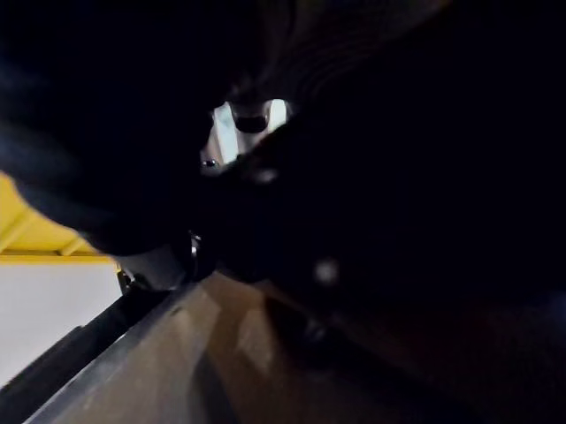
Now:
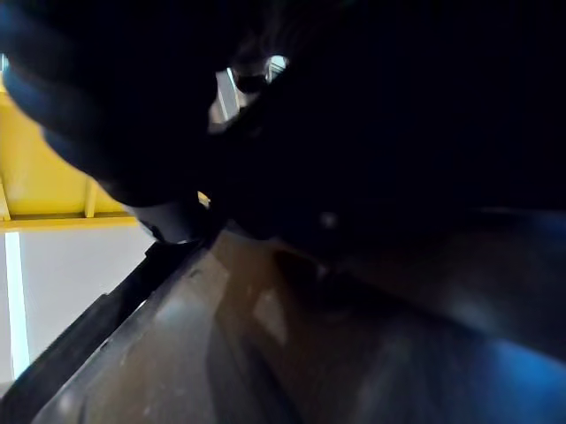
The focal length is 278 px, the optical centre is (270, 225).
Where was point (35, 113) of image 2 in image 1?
on the gripper
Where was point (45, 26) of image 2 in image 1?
on the gripper
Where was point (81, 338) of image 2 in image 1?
on the gripper
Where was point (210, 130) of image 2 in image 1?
on the gripper
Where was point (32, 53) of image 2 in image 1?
on the gripper
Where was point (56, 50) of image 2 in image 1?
on the gripper
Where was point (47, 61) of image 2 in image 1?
on the gripper
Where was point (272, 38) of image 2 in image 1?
on the gripper
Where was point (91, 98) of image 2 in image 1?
on the gripper
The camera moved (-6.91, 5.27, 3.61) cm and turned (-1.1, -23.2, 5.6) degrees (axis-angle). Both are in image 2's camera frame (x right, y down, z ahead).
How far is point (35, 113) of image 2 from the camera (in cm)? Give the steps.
Same point in image 1: it moves with the camera, so can't triangulate
Depth by eye: about 6.2 cm
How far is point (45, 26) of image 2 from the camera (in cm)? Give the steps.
Same point in image 1: it moves with the camera, so can't triangulate
Depth by eye: about 5.0 cm
